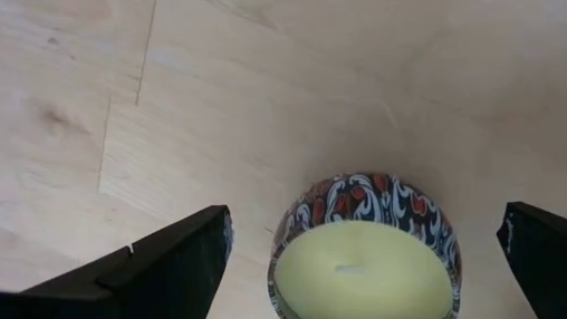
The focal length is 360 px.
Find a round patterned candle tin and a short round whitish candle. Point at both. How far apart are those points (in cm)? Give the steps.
Round patterned candle tin: at (365, 196), depth ~ 10.9 cm
Short round whitish candle: at (365, 269), depth ~ 11.1 cm
Gap across the image ~ 2.2 cm
Depth gap = 11.1 - 10.9 = 0.2 cm
Straight-line distance = sqrt(gap across the image**2 + depth gap**2) = sqrt(2.2**2 + 0.2**2) = 2.2 cm
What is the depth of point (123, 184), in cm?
15.8
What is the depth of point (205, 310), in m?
0.09
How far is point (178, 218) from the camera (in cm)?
16.0
